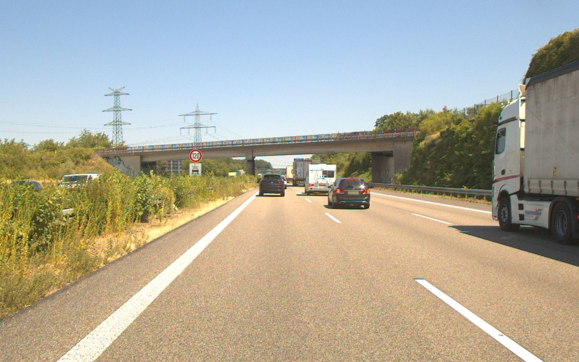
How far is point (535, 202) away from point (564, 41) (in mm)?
38313

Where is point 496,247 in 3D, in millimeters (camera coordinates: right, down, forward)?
(4522, 1396, 13904)

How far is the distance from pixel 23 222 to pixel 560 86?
12.4 meters

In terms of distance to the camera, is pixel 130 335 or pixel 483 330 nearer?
pixel 130 335

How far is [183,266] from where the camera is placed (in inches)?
420

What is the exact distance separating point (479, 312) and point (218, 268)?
15.2ft

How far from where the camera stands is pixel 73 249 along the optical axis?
12.0 metres

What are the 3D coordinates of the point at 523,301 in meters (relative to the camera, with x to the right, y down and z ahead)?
(2.94, 1.44, 7.97)

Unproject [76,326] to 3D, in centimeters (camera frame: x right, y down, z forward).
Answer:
(-216, 141, 644)

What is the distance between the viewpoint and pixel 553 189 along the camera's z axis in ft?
51.2

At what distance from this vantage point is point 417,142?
77755mm

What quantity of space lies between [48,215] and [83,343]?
22.1 ft

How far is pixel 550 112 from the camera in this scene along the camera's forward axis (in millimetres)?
15785

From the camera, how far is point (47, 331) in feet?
20.4

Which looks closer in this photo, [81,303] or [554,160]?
[81,303]

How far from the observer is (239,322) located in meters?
6.67

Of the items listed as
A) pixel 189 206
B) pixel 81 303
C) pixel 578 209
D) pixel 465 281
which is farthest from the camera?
pixel 189 206

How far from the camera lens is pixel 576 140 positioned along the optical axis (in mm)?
14339

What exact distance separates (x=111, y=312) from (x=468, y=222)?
16572mm

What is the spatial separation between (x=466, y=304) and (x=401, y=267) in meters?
3.14

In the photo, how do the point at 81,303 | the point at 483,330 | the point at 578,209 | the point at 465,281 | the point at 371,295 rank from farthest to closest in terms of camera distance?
the point at 578,209 > the point at 465,281 > the point at 371,295 > the point at 81,303 > the point at 483,330

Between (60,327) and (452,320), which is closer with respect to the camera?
(60,327)

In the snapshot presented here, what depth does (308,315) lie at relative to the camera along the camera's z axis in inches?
278
